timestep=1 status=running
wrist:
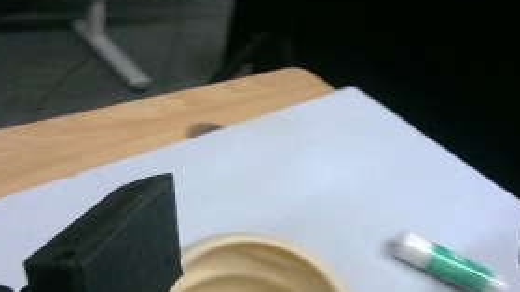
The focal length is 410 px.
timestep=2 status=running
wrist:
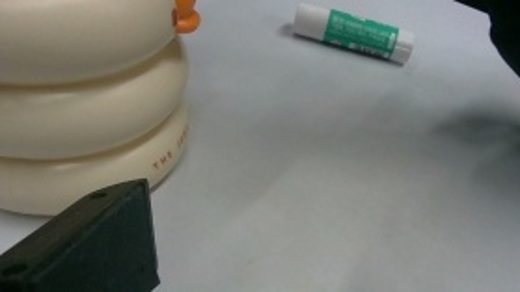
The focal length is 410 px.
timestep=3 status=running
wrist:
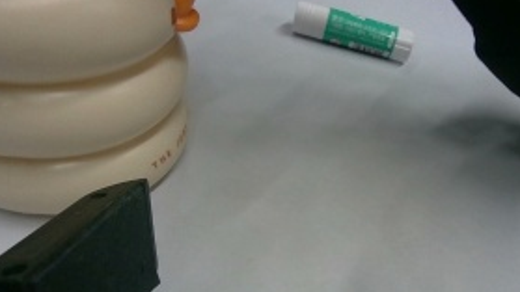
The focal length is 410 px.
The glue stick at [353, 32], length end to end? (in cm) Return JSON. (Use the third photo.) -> {"estimate_cm": 9.5}
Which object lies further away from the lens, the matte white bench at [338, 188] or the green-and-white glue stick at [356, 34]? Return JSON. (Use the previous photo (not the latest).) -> {"estimate": "green-and-white glue stick"}
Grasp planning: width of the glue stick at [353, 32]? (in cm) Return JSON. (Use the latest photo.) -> {"estimate_cm": 2.7}
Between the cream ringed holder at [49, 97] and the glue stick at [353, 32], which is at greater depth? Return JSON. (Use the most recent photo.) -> {"estimate": "glue stick"}
